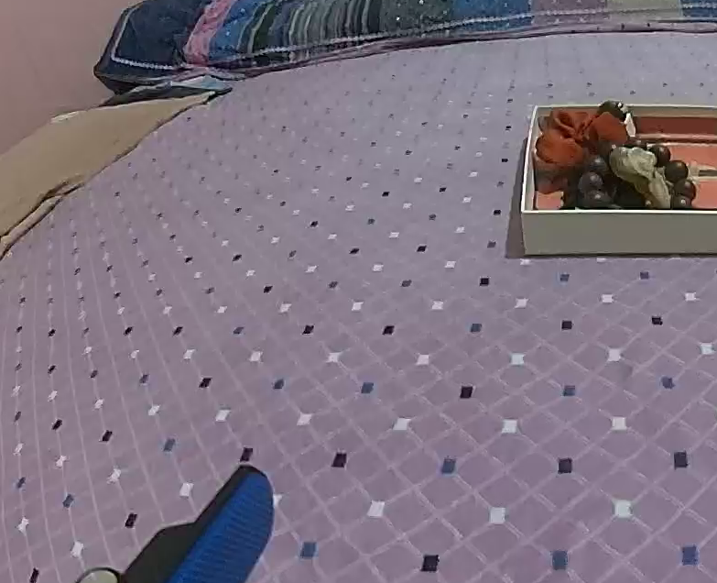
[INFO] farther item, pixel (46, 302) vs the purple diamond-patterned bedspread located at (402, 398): Pixel (46, 302)
